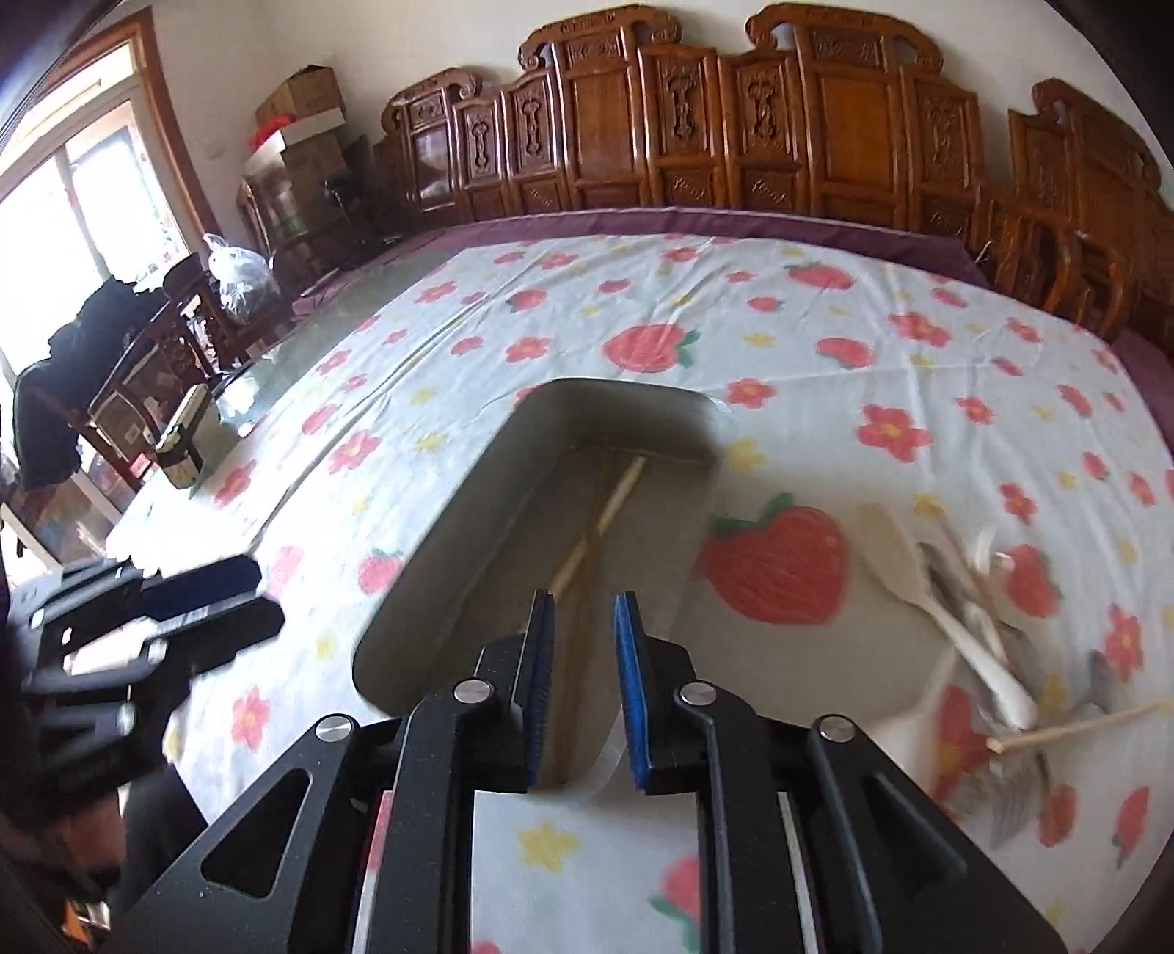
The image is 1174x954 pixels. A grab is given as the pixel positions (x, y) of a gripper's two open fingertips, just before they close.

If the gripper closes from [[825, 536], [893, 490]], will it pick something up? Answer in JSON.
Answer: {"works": true}

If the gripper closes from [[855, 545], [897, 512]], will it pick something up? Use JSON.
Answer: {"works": true}

